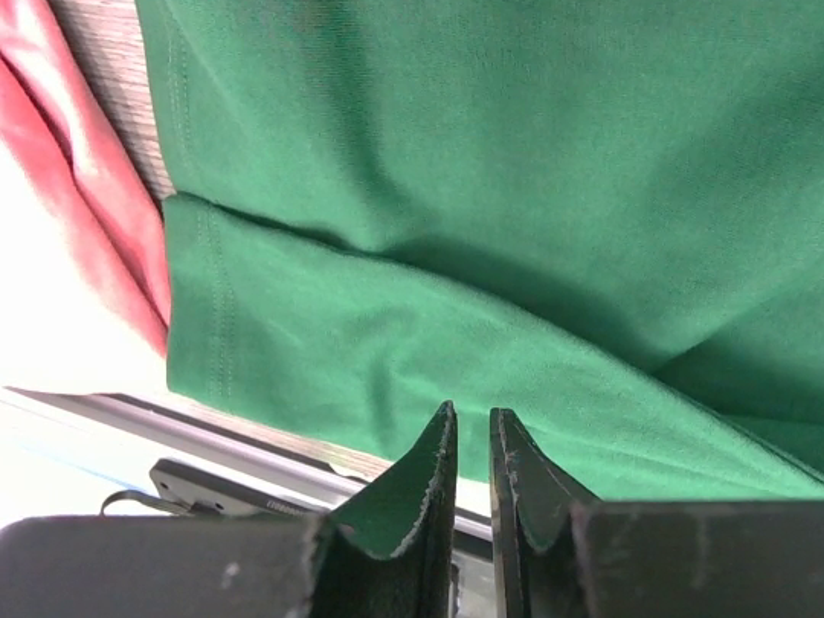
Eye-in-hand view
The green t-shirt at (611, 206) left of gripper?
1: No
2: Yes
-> 1
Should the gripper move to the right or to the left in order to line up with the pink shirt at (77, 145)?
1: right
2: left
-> 2
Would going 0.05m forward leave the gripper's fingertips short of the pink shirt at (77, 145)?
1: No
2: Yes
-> 2
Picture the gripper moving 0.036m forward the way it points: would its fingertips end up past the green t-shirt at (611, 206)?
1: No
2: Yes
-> 1
